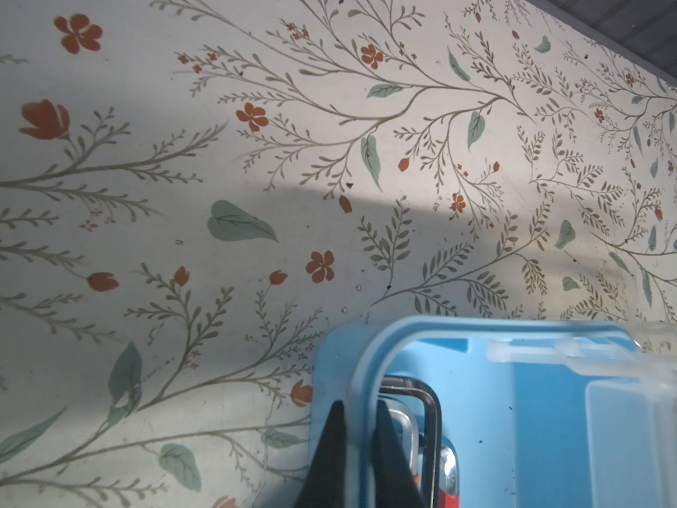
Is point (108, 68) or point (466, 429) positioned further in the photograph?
point (466, 429)

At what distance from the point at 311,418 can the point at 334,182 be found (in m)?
0.117

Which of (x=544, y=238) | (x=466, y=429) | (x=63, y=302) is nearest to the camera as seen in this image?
(x=63, y=302)

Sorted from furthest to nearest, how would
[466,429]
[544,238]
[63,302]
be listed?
[544,238]
[466,429]
[63,302]

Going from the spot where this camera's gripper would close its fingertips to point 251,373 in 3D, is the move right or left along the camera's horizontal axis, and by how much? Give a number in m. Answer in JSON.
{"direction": "left", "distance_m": 0.046}

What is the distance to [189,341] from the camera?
13.1 cm

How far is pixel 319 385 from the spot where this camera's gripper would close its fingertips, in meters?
0.053

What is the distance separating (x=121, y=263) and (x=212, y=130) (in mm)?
70

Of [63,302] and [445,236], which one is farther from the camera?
[445,236]

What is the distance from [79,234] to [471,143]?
23.1cm

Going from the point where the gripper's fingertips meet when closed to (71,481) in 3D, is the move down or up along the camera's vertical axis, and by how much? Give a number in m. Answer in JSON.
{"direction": "down", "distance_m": 0.028}

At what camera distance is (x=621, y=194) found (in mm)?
270

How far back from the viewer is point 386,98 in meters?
0.184

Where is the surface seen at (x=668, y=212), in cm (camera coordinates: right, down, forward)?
(37.8, -4.5, 30.0)

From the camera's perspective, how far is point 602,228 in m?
0.251

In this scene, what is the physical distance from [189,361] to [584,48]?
0.430 metres

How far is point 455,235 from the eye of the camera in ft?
0.622

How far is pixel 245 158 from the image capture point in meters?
0.149

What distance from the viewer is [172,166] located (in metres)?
0.137

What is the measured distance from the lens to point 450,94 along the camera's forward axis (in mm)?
204

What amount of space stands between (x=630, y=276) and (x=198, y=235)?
14.56 inches

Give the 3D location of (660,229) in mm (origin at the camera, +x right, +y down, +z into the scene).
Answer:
(354, -25, 289)

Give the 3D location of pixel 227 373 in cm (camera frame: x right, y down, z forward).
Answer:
(-5.0, 5.1, 13.4)

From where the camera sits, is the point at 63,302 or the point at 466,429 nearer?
the point at 63,302

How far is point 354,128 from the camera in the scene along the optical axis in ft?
0.566

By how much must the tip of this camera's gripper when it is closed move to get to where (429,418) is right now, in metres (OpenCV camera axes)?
(0.039, 0.023, 0.041)

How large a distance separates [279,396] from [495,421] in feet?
0.455
